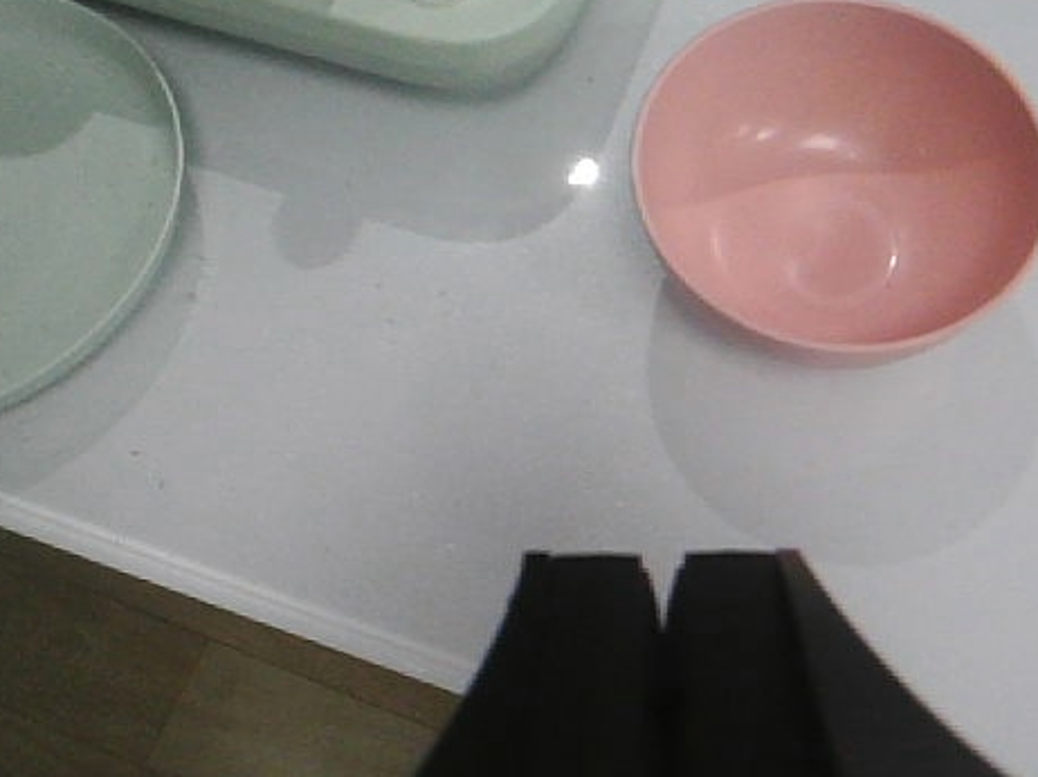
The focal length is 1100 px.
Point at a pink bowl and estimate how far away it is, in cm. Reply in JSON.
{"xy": [845, 178], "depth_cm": 40.0}
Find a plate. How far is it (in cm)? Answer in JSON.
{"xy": [57, 144], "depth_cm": 41.3}
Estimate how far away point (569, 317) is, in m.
0.40
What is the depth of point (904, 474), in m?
0.37
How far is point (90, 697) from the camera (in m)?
1.09
